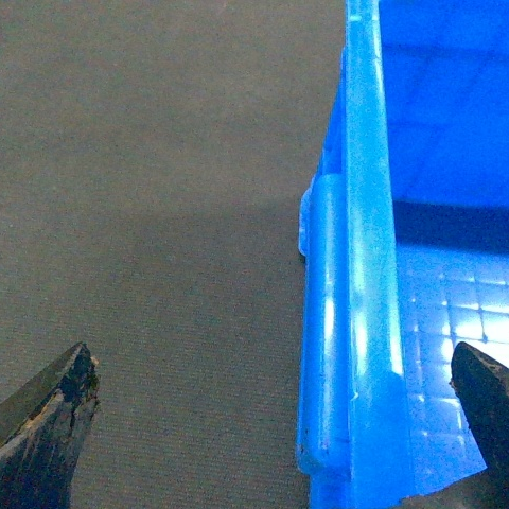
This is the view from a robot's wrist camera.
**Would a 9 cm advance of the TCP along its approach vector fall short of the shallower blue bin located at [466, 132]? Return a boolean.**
true

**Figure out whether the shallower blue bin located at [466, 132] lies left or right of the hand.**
Looks like right.

